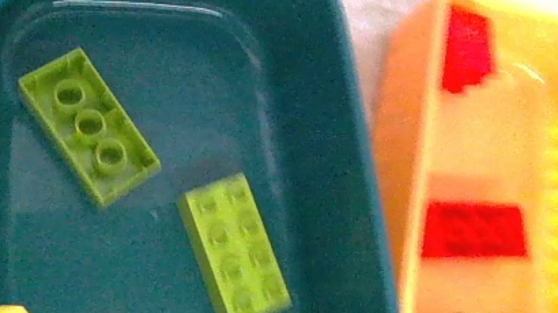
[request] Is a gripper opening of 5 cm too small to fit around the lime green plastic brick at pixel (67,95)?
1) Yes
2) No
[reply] 2
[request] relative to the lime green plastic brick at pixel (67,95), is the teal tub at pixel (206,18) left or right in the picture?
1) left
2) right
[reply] 2
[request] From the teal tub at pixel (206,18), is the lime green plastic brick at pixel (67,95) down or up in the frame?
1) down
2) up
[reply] 1
